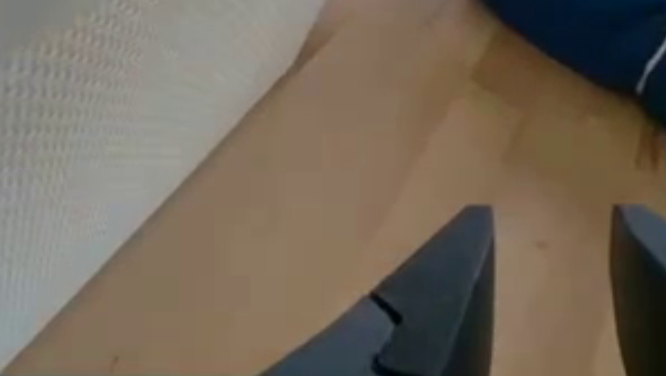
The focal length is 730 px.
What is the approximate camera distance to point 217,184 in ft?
1.299

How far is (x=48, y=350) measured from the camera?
32.5 cm

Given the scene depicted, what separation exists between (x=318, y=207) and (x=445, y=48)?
0.619 ft

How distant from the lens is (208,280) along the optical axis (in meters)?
0.363

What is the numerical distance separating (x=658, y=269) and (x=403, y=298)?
31 mm

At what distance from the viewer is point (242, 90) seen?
37.7 centimetres

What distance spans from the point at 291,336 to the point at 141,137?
13.1 cm

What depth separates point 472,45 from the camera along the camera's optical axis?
0.540 meters

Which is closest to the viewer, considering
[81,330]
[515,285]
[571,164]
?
[81,330]

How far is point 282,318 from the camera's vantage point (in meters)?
0.362

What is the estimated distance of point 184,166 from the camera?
1.205 feet

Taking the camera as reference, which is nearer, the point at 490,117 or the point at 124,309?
the point at 124,309

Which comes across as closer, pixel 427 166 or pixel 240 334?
pixel 240 334

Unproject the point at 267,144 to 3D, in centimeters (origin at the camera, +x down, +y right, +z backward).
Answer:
(-2.5, -3.6, -42.2)

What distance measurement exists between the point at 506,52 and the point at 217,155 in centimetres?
25.5

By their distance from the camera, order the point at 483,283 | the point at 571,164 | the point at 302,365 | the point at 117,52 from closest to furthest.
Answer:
1. the point at 302,365
2. the point at 483,283
3. the point at 117,52
4. the point at 571,164

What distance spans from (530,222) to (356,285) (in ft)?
0.426

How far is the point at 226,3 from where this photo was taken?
259mm

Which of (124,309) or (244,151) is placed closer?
(124,309)

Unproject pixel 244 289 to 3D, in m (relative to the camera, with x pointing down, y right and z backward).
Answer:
(0.047, -0.040, -0.365)

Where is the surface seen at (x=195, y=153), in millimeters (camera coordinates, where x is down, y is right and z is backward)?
(-18, -65, -372)

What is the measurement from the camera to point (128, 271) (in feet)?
1.163

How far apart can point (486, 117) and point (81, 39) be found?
35.5cm
